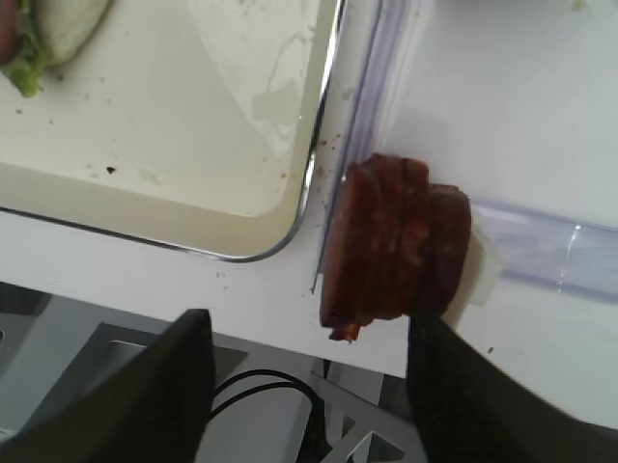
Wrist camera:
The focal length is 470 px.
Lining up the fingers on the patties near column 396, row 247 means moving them 0.027 metres to the right and 0.011 metres up.
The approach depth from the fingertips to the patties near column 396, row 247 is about 0.035 metres.
